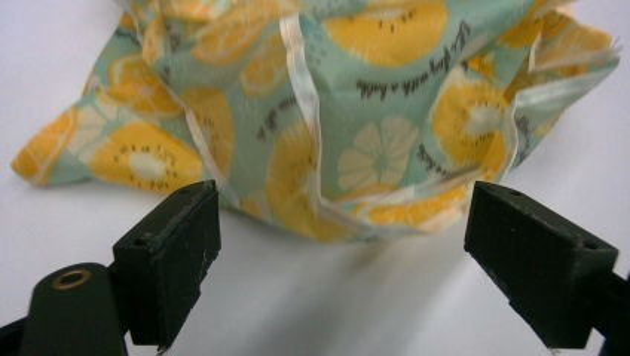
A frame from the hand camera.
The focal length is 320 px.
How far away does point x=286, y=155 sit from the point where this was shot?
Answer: 11.5 cm.
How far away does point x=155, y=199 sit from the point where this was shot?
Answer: 15.7 cm.
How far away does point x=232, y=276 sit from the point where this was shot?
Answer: 14.3 cm.
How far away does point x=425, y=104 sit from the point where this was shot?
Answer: 13.0 cm.
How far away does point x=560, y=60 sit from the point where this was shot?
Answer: 16.4 cm.
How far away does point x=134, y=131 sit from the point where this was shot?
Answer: 14.8 cm.
